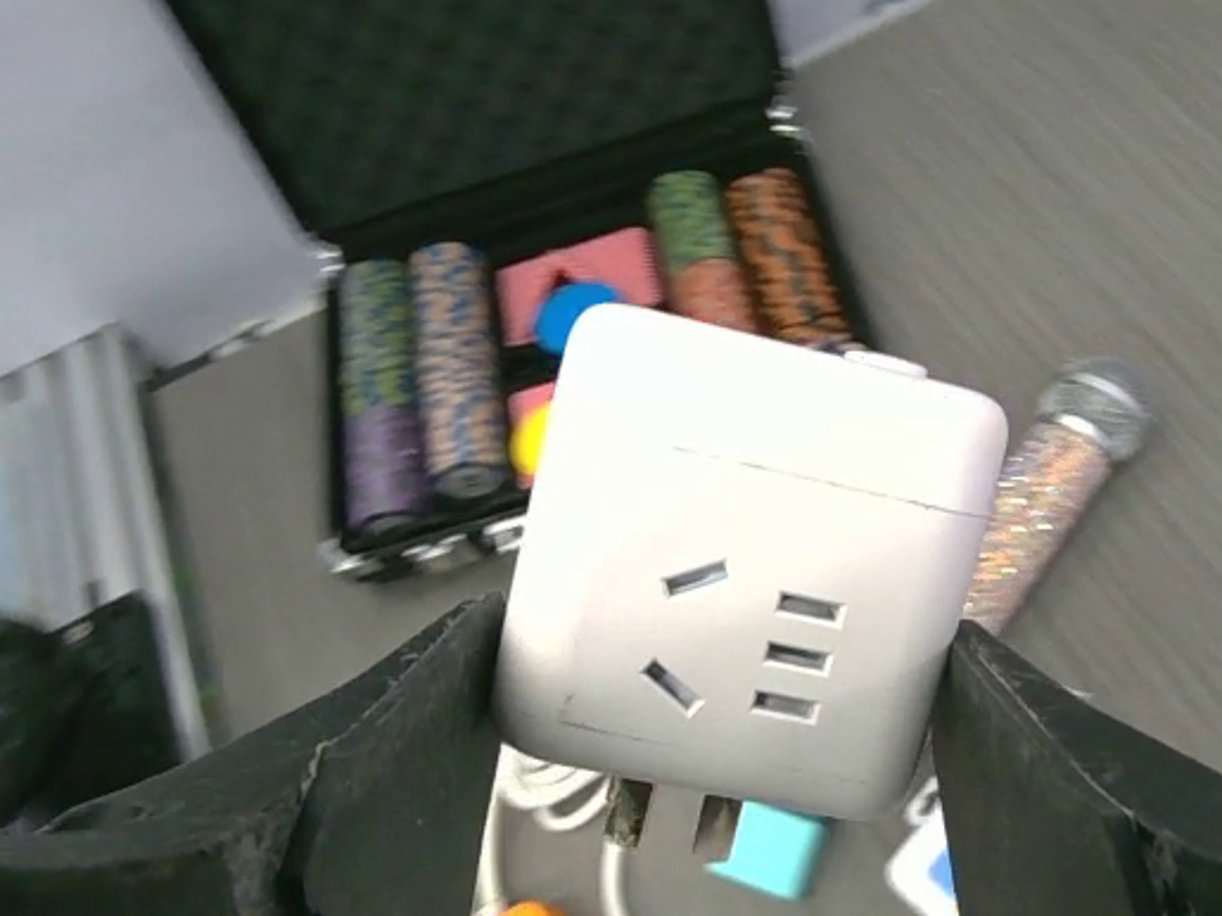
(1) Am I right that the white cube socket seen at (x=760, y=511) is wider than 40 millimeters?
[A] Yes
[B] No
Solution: [A] Yes
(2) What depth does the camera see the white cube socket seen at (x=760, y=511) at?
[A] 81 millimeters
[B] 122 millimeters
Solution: [B] 122 millimeters
